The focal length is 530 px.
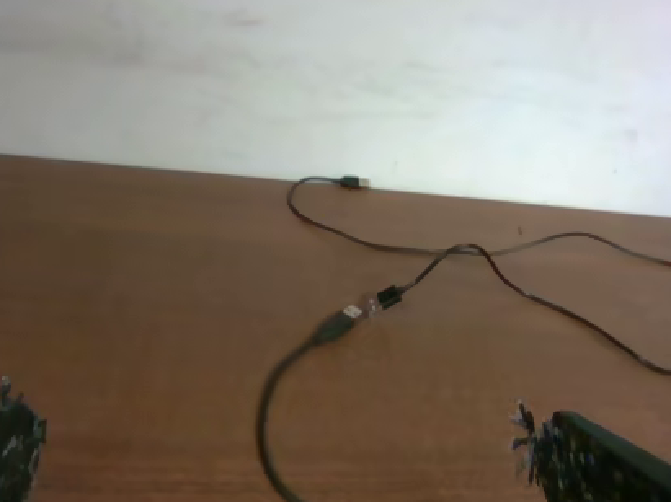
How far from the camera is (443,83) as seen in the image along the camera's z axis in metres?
0.584

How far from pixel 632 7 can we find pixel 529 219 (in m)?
0.237

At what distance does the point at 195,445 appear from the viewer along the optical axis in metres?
0.290

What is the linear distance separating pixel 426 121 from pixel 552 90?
0.140 m

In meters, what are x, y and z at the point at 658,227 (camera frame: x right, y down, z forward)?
(0.386, -0.028, 0.657)

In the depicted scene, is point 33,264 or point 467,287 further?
point 467,287

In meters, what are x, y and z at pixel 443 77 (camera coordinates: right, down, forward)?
(0.115, -0.188, 0.579)

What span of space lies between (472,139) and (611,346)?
0.929 feet

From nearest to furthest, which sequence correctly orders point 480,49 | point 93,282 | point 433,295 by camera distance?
point 93,282 < point 433,295 < point 480,49

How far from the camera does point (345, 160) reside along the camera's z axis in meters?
0.622

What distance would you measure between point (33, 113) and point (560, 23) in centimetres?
57.3

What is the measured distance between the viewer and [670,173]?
66.2 cm

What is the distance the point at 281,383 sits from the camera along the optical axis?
0.341 metres

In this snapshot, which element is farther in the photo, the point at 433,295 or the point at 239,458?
the point at 433,295

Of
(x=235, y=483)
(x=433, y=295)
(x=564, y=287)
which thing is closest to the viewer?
(x=235, y=483)

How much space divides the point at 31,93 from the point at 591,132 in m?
0.630

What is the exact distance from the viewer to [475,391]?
1.193 feet

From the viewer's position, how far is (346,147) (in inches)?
24.14

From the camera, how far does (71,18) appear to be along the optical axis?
1.695ft

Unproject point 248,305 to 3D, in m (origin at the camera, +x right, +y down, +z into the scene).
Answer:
(-0.067, 0.042, 0.406)

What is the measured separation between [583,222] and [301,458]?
487 mm

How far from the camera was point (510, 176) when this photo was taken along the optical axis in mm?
648

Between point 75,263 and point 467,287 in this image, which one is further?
point 467,287
